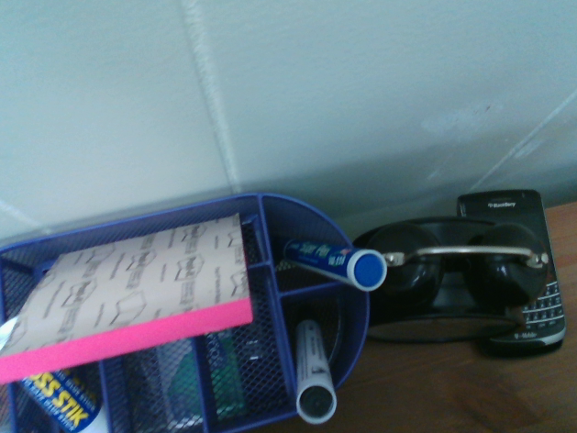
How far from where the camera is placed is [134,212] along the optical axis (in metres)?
0.303

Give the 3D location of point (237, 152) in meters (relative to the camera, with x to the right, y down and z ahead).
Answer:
(-0.024, -0.030, 0.260)

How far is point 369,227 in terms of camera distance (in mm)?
470

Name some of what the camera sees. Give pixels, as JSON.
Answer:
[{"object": "black BlackBerry phone", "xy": [528, 307]}, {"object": "glue stick", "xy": [61, 394]}]

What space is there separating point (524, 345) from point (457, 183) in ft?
0.401

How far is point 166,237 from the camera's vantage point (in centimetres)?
31.6

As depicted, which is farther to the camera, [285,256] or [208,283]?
[285,256]

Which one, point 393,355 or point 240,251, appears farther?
point 393,355

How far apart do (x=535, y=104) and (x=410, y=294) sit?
0.121 metres

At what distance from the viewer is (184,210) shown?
0.306 metres

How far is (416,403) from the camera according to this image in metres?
0.381

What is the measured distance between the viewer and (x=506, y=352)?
1.258 ft

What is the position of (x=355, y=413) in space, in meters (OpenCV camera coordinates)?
(0.045, 0.133, 0.380)

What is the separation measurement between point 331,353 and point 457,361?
91mm

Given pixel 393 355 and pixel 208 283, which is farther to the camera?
pixel 393 355

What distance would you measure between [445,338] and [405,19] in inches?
9.39

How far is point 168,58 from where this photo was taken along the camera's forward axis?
0.582ft

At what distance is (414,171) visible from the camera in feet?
1.179
